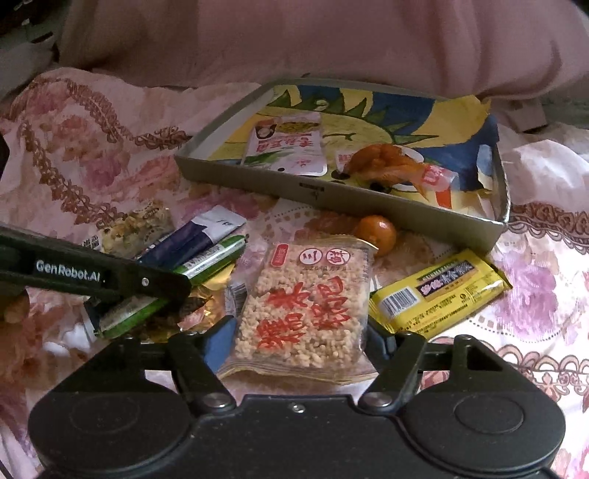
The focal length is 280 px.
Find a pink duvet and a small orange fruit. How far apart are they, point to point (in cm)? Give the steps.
Pink duvet: at (295, 41), depth ≈ 48.7 cm
Small orange fruit: at (377, 230), depth ≈ 20.3 cm
Difference across the image ≈ 47.0 cm
Depth difference = 48.7 - 20.3 = 28.4 cm
Straight-line distance = √(difference across the image² + depth difference²) = √(47.0² + 28.4²) = 54.9 cm
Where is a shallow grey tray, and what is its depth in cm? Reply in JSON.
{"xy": [368, 193], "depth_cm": 21.1}
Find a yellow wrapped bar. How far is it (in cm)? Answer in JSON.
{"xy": [438, 291], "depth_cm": 17.6}
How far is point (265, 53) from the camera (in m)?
0.528
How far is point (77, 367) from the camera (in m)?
0.146
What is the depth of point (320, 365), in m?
0.114
